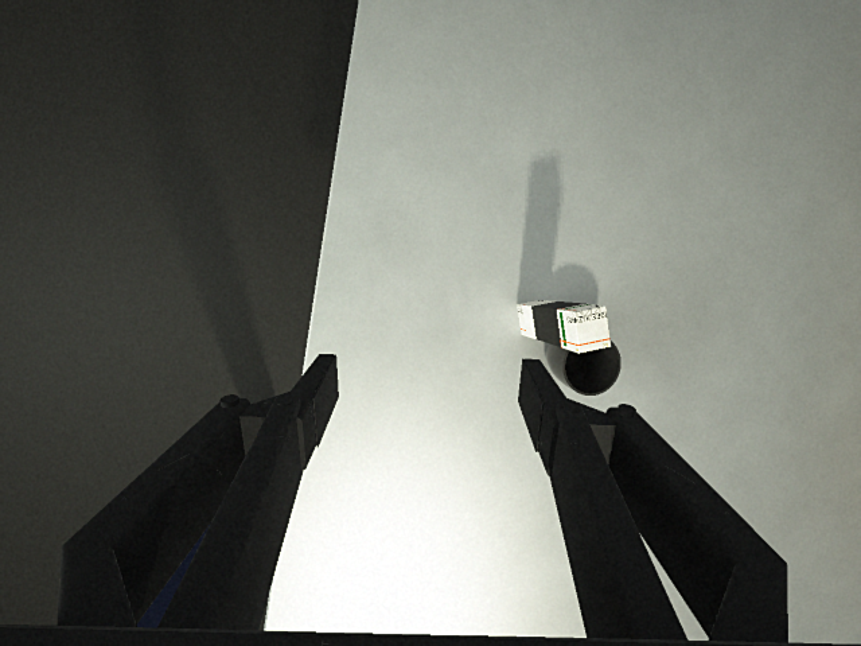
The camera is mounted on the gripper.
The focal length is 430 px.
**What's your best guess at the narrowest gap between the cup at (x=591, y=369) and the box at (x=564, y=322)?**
5 mm

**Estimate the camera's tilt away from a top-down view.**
10°

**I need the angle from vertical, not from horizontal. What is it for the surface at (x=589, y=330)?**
90°

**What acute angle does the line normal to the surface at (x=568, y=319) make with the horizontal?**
1°

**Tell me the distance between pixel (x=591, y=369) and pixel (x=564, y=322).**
110 mm

